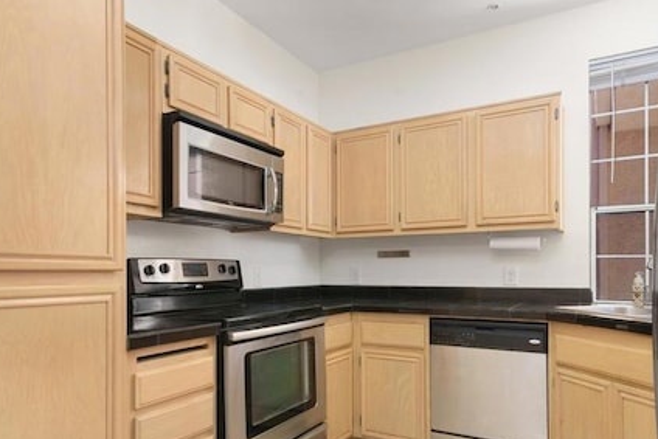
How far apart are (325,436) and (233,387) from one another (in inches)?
33.7

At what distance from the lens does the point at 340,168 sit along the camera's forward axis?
134 inches

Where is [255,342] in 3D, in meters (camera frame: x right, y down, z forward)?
(-0.33, 0.55, 2.01)

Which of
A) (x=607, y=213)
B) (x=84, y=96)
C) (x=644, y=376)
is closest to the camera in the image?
(x=84, y=96)

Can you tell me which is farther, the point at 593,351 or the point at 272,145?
the point at 272,145

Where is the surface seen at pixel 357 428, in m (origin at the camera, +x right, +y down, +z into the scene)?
(0.18, 1.33, 2.80)

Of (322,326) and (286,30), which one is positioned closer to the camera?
(322,326)

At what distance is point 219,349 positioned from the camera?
6.15 ft

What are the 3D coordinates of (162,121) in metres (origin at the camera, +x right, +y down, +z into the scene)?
(-0.74, -0.43, 2.08)

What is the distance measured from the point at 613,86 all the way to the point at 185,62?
2564 mm

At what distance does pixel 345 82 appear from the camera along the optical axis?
149 inches

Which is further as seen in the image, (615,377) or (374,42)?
(374,42)

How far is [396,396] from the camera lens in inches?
108

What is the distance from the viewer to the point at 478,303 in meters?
3.04

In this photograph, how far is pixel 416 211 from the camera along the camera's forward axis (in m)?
3.12

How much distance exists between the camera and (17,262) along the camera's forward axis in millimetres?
1184

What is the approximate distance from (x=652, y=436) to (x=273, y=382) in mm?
1621

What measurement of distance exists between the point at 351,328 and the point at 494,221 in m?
1.12

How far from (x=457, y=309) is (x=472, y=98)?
5.08 feet

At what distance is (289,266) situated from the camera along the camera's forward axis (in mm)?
3395

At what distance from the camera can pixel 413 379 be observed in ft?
8.85

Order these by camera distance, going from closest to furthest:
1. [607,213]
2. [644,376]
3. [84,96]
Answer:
[84,96] < [644,376] < [607,213]

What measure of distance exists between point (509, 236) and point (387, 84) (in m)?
1.48
